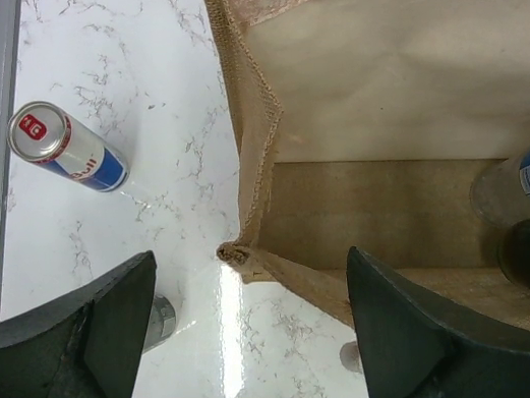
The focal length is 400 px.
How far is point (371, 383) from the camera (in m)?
0.12
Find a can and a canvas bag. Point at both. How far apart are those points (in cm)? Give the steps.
Can: at (48, 137), depth ≈ 32.4 cm
Canvas bag: at (380, 82), depth ≈ 33.1 cm
Gap across the image ≈ 27.8 cm
Depth gap = 33.1 - 32.4 = 0.7 cm
Straight-line distance = √(gap across the image² + depth gap²) = √(27.8² + 0.7²) = 27.8 cm
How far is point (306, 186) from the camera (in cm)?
43.1
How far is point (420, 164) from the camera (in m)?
0.42
